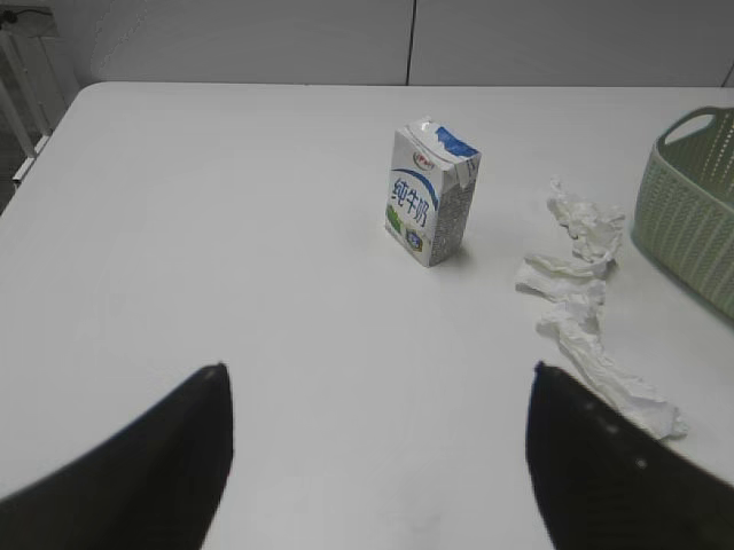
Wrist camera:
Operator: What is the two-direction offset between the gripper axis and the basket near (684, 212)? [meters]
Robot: 0.241 m to the right, then 0.054 m down.
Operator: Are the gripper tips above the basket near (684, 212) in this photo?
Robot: No.
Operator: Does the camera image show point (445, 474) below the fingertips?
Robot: Yes.
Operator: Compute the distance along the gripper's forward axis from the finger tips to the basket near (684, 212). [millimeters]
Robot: About 324 mm.
